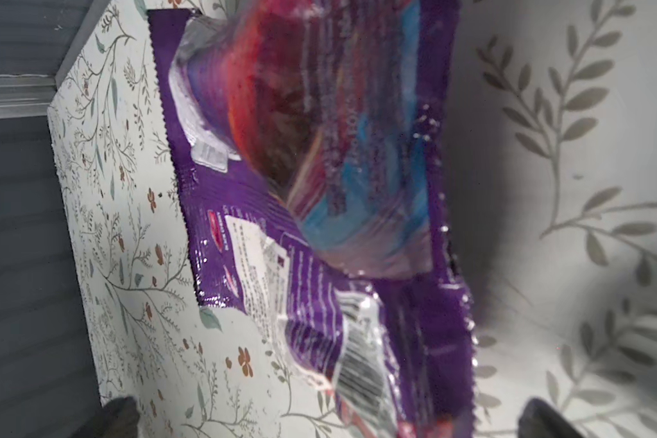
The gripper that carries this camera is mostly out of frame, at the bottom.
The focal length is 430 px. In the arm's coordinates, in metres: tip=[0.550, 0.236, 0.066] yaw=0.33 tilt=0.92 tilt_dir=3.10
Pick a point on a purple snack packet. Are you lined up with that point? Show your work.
Purple snack packet: at (305, 92)
Spot straight below the gripper: (354, 401)
Gap right in the image ≈ -0.002 m
Gap up in the image ≈ 0.066 m
Image right, in the arm's axes = (cos(yaw), sin(yaw)) = (cos(0.33), sin(0.33)) = (0.946, 0.324)
Image up, in the arm's axes = (-sin(yaw), cos(yaw)) = (-0.324, 0.946)
Move = gap right · image right + gap up · image up = -0.002 · (0.946, 0.324) + 0.066 · (-0.324, 0.946) = (-0.023, 0.062) m
Target = tip + move = (0.550, 0.236) + (-0.023, 0.062) = (0.527, 0.298) m
Length of the move = √((-0.023)² + 0.062²) = 0.066 m
Lined up (within 0.02 m)? 0.066 ≥ 0.02, so no
